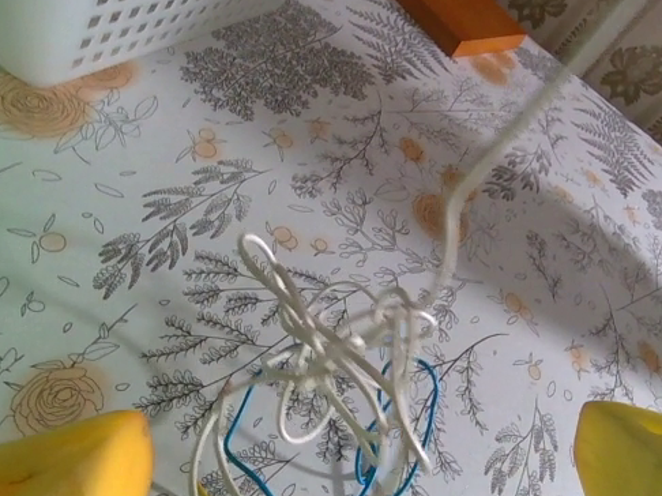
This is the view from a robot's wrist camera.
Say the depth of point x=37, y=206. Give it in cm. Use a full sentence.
In camera coordinates, point x=37, y=206 has a depth of 21.7 cm.
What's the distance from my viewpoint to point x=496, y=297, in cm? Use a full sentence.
The distance from the camera to point x=496, y=297 is 30.0 cm.
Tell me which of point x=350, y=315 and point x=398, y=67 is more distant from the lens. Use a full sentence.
Of point x=350, y=315 and point x=398, y=67, the one with the larger depth is point x=398, y=67.
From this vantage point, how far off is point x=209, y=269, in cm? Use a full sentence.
The estimated depth of point x=209, y=269 from the camera is 23.4 cm.
